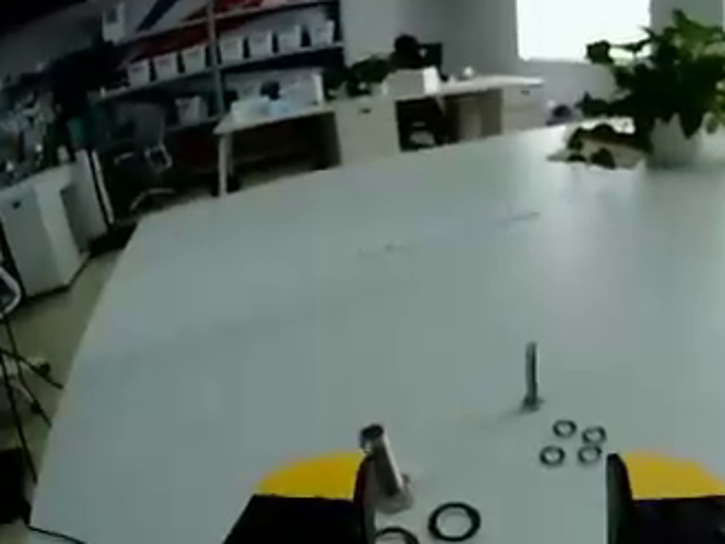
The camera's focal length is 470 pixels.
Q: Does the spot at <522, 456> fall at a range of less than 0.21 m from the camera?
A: No.
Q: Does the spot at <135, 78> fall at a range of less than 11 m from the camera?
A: Yes.
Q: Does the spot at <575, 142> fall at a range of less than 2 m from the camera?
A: Yes.
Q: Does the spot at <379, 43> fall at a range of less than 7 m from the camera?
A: Yes.
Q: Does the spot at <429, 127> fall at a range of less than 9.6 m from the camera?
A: Yes.
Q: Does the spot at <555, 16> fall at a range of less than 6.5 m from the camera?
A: Yes.
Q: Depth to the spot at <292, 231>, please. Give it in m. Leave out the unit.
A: 0.84
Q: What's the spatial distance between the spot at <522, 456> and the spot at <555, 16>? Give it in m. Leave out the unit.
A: 3.99
